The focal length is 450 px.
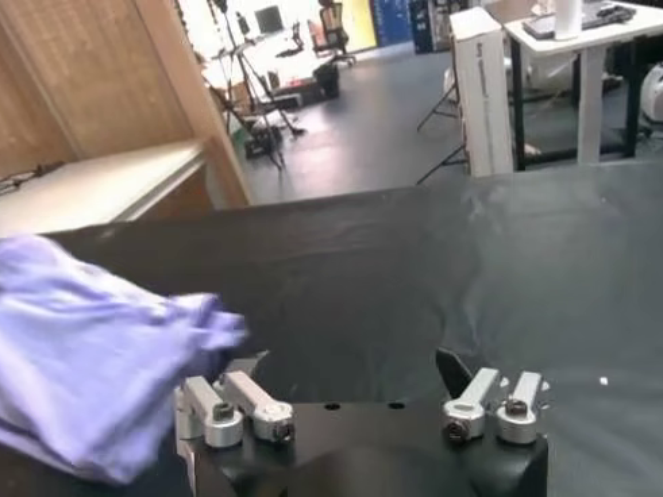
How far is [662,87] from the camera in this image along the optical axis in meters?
2.26

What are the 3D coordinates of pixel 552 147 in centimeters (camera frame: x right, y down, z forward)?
(128.3, -58.2, 256.4)

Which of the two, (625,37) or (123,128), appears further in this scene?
(123,128)

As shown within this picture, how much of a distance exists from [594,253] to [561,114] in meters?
2.96

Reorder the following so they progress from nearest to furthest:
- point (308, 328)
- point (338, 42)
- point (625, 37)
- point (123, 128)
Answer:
point (308, 328)
point (625, 37)
point (123, 128)
point (338, 42)

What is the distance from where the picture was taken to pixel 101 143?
5.596 feet

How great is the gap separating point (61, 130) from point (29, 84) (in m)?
0.19

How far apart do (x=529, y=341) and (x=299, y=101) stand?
516.5cm

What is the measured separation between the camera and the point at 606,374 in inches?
12.81

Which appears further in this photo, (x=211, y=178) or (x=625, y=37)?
(x=211, y=178)

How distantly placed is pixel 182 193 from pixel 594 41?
1235mm

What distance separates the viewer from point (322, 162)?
3.42 meters

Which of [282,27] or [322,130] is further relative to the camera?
[282,27]

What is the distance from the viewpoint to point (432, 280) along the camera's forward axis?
47.5cm

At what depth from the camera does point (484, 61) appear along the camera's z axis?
1179 mm

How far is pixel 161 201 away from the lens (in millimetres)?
1176

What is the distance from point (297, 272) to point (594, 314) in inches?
12.78

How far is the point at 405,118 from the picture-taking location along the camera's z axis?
3.79m

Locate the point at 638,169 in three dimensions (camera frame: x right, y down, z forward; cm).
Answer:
(38.3, -9.8, 55.0)

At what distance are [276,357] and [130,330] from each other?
159mm

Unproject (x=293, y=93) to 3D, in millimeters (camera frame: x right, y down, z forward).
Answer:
(-440, -1791, 5175)

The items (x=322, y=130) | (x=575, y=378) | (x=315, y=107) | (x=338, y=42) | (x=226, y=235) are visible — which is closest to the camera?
(x=575, y=378)

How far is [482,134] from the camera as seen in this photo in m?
1.27
